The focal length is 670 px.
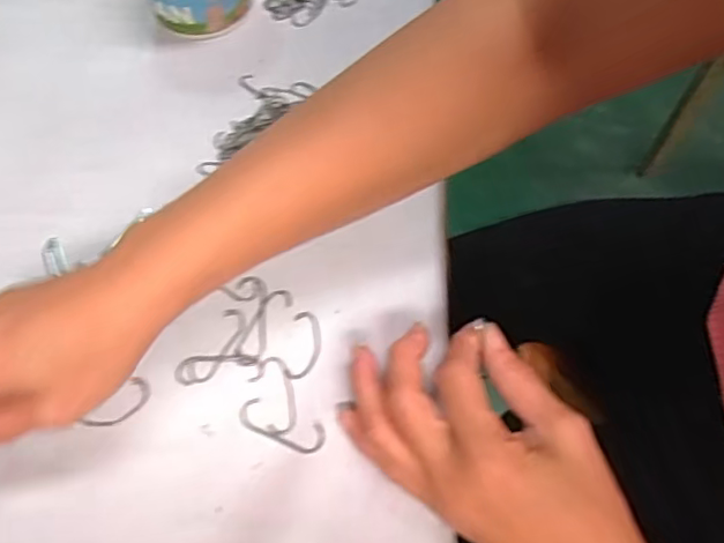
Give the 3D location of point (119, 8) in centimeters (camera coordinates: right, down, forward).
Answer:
(-20.0, -21.7, 51.3)

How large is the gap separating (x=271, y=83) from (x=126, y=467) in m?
0.274

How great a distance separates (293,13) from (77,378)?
1.145 feet

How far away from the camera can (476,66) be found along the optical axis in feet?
0.963

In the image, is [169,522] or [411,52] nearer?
[411,52]

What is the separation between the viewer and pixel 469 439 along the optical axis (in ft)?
0.988

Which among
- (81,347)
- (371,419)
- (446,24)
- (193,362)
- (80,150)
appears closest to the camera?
(81,347)

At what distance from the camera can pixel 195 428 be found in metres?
0.353

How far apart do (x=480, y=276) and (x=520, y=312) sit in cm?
4.3

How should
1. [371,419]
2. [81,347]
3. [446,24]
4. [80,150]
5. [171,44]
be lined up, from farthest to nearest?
[171,44] > [80,150] > [371,419] > [446,24] > [81,347]

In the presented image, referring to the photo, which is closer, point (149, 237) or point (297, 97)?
point (149, 237)

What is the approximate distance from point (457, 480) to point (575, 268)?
298mm

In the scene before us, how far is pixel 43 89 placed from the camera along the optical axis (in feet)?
1.498

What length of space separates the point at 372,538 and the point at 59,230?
0.258 m

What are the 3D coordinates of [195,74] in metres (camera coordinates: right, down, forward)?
(-0.123, -0.146, 0.472)

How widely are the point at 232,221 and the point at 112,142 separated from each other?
210 millimetres

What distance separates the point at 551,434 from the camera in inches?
12.30

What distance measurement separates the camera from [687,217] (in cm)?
53.5

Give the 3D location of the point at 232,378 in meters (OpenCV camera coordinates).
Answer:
(-0.072, 0.057, 0.367)

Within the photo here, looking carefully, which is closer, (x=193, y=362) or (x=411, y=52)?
(x=411, y=52)

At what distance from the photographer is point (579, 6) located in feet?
0.902

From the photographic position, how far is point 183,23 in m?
0.476

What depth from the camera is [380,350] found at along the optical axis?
37.6cm
